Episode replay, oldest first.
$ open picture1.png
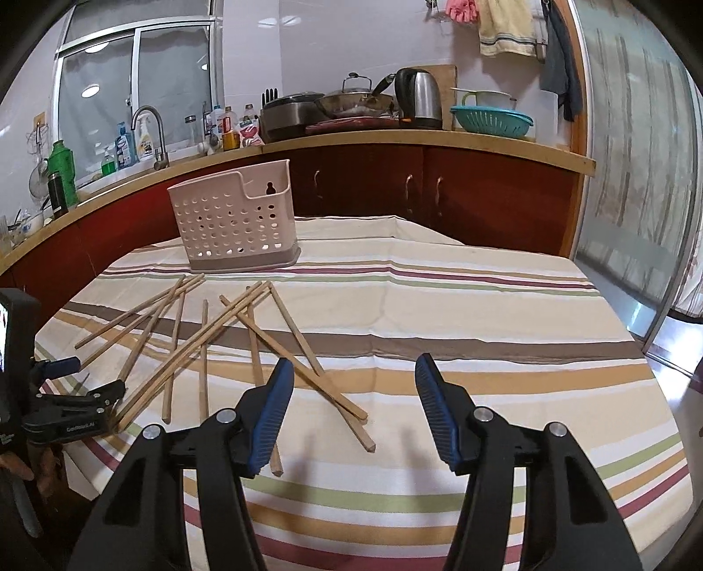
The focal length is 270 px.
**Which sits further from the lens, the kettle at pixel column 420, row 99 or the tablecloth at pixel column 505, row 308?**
The kettle

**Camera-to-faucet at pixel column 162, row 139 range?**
0.903 metres

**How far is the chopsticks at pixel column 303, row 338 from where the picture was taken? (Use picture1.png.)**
0.239 metres

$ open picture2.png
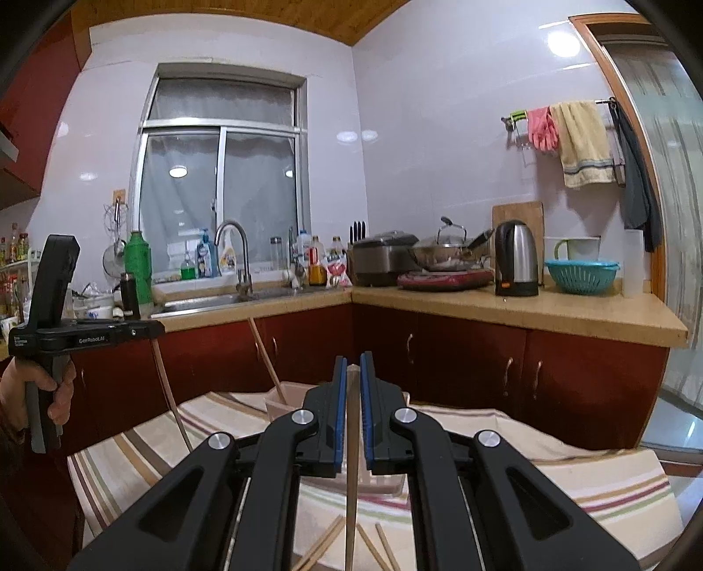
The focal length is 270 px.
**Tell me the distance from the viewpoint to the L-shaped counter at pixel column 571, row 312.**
0.456 metres

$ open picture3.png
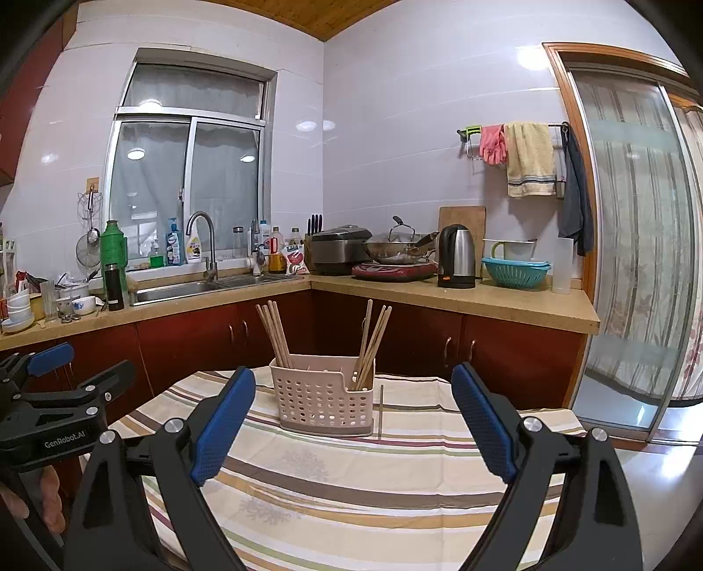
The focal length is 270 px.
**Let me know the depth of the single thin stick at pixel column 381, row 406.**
0.564 metres

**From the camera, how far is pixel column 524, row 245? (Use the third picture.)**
0.886 metres

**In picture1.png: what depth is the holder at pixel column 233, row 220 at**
0.333 metres

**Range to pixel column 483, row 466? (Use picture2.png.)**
0.056 metres

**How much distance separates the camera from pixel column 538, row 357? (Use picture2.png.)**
0.502 metres

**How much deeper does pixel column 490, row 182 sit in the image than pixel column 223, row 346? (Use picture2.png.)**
0.249 metres

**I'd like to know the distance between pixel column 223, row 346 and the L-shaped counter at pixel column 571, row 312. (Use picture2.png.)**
0.995 metres

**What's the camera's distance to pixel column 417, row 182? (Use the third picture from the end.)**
0.630 metres

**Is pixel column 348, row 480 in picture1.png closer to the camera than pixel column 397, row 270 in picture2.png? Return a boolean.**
True

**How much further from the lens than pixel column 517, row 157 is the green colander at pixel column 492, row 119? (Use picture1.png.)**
0.182 metres

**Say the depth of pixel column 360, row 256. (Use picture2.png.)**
1.202 metres

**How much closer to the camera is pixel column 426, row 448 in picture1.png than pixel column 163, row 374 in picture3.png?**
0.614 metres

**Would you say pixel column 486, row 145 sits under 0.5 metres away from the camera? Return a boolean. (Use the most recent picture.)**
False

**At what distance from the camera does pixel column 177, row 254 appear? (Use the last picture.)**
1.222 metres

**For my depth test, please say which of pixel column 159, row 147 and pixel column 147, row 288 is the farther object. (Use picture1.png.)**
Pixel column 159, row 147

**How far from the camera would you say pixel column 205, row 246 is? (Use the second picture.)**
1.238 metres

